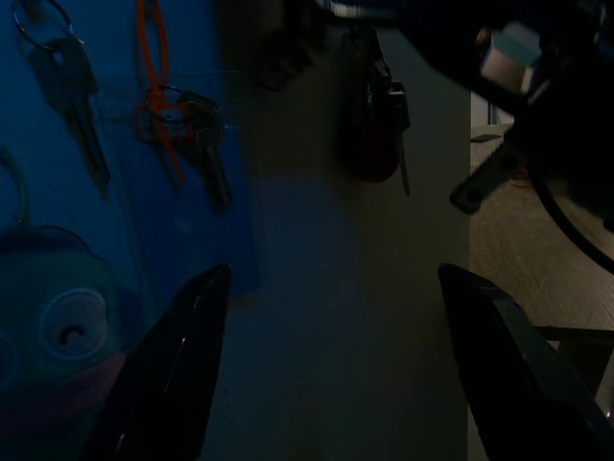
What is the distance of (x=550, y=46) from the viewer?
124mm

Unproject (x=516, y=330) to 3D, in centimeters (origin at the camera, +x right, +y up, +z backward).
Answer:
(4.1, -1.9, -7.4)

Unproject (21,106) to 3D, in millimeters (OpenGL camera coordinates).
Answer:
(-111, 48, -146)

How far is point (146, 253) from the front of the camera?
0.615 ft

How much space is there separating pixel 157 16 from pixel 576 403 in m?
0.200

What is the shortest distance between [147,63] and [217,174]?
60 mm

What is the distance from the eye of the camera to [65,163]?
159mm

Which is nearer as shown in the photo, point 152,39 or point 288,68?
point 152,39

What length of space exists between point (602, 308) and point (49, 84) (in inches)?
17.82

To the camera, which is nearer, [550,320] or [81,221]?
[81,221]

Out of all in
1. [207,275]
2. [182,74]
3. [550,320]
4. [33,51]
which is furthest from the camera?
[550,320]

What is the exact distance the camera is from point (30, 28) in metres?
0.143

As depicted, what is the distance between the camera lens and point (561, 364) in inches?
2.67

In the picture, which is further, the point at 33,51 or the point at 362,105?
the point at 362,105

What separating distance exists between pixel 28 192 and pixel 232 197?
3.64 inches

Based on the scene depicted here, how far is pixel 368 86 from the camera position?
246 millimetres

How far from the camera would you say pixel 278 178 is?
231mm

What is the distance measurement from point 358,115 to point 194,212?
0.412 feet

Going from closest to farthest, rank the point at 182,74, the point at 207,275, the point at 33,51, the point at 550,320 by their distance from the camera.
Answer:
1. the point at 207,275
2. the point at 33,51
3. the point at 182,74
4. the point at 550,320

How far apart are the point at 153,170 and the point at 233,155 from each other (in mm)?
43

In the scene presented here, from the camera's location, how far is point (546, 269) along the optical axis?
1.375ft

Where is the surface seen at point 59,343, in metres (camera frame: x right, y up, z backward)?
(-0.089, -0.040, -0.135)

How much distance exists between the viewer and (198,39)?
0.606ft
